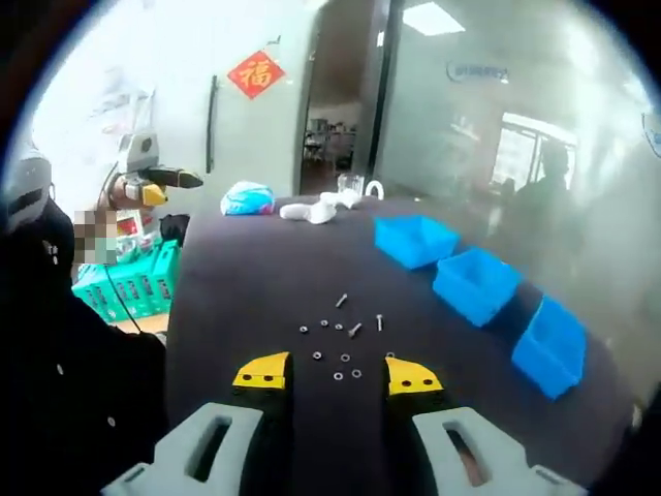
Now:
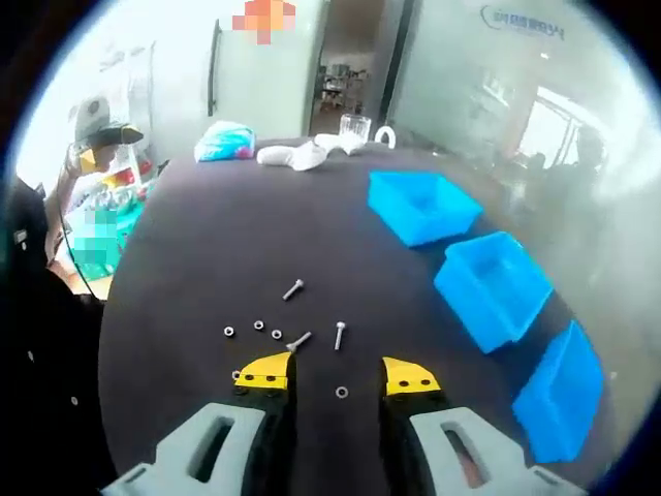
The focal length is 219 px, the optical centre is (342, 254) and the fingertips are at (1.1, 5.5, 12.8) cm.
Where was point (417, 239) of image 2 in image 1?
[416, 263]
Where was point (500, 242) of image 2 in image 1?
[476, 255]
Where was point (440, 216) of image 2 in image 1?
[429, 245]
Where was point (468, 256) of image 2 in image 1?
[454, 267]
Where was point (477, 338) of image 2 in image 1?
[472, 319]
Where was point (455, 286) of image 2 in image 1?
[450, 287]
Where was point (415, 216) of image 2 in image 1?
[412, 247]
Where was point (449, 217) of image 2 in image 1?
[436, 245]
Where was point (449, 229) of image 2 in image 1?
[438, 254]
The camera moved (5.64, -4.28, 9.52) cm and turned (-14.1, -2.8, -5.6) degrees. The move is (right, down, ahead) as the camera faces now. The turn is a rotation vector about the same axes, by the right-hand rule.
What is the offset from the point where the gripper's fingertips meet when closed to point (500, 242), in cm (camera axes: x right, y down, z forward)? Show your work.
In image 1: (476, 255)
Lens distortion: too large to triangulate
Depth ≈ 26.2 cm
Right of the camera ≈ 23.3 cm
Down from the camera ≈ -1.8 cm
From the fingertips = (right, down, depth) − fingertips = (23.3, -1.8, 26.2) − (1.1, 5.5, 12.8) = (22.2, -7.3, 13.4) cm
Between the fingers? no
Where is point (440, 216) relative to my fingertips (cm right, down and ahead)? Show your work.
In image 1: (429, 245)
Lens distortion: too large to triangulate
Depth ≈ 25.9 cm
Right of the camera ≈ 12.6 cm
Down from the camera ≈ -4.9 cm
From the fingertips = (right, down, depth) − fingertips = (12.6, -4.9, 25.9) − (1.1, 5.5, 12.8) = (11.5, -10.4, 13.1) cm
Between the fingers? no
